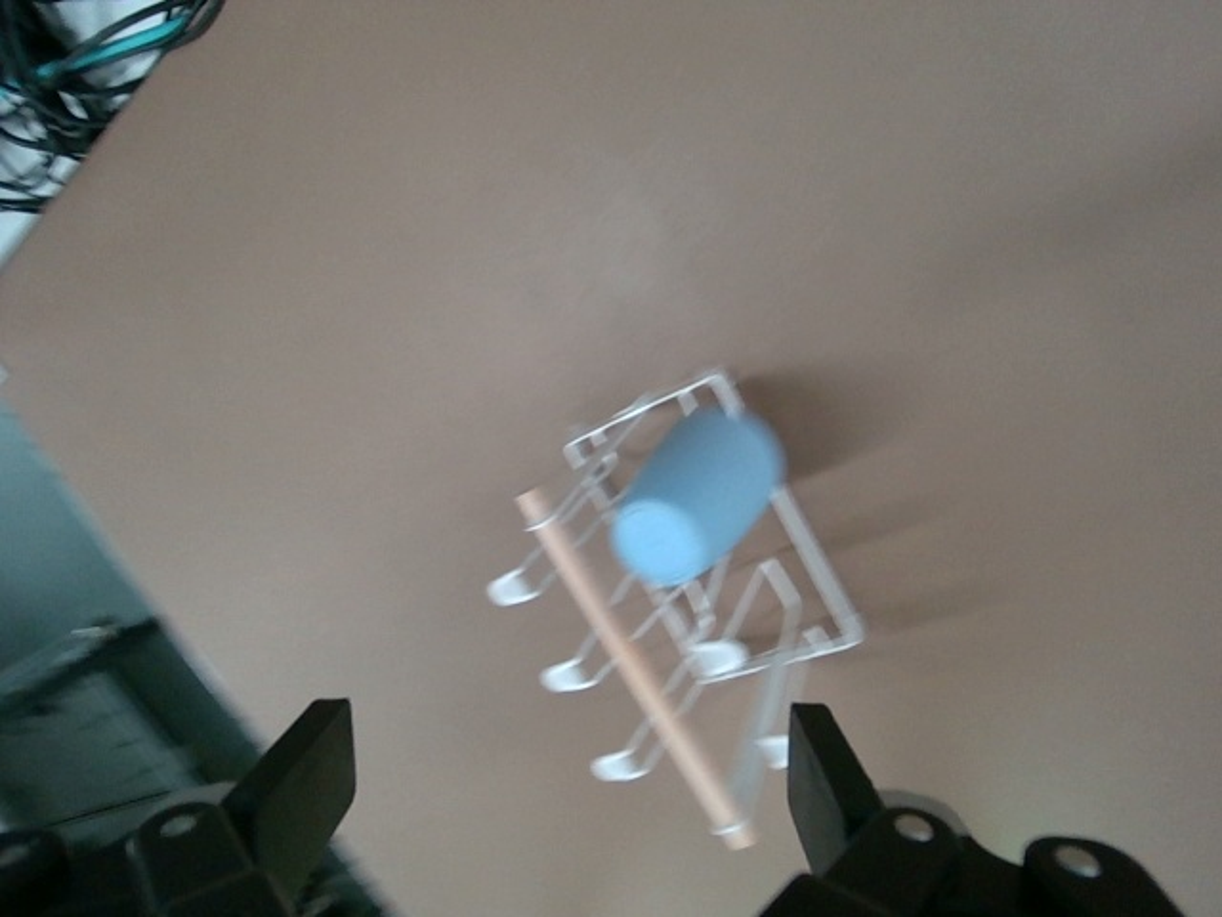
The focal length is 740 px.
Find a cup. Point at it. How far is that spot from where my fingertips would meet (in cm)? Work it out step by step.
Where the fingertips would meet: at (570, 746), depth ≈ 16.4 cm
Cup: at (697, 501), depth ≈ 38.2 cm
Forward = object depth − fingertip depth = 38.2 − 16.4 = 21.8 cm
Right of the fingertips ≈ 5.2 cm
Down from the fingertips ≈ -4.4 cm
Straight-line distance = √(forward² + right² + down²) = √(21.8² + 5.2² + (-4.4)²) = 22.8 cm
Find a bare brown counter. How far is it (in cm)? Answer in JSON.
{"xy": [384, 287], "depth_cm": 57.6}
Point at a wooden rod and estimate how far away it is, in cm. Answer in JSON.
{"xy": [631, 665], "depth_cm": 40.9}
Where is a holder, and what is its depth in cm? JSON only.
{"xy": [669, 602], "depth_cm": 59.9}
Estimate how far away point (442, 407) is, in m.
0.604
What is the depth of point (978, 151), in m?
0.405
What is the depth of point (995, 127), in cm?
39.7
